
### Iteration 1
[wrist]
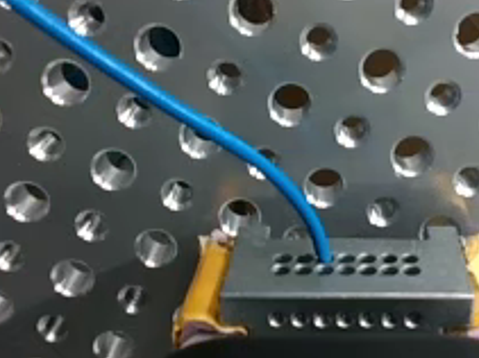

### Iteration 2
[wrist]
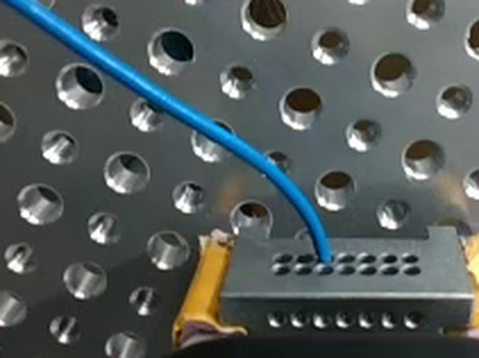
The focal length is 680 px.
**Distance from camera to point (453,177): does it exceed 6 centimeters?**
yep

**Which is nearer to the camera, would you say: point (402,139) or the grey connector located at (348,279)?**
the grey connector located at (348,279)

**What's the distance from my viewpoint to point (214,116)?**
14.4 centimeters

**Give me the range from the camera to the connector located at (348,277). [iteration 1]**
11.4 centimeters

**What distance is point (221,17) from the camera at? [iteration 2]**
13.6 centimeters

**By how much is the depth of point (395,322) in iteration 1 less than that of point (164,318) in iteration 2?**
5.4 centimeters

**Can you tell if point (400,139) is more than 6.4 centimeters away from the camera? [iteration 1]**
yep

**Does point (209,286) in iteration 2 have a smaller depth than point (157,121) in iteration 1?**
yep

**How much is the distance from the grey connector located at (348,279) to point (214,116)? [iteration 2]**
4.8 centimeters

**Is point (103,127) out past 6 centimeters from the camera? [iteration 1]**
yep

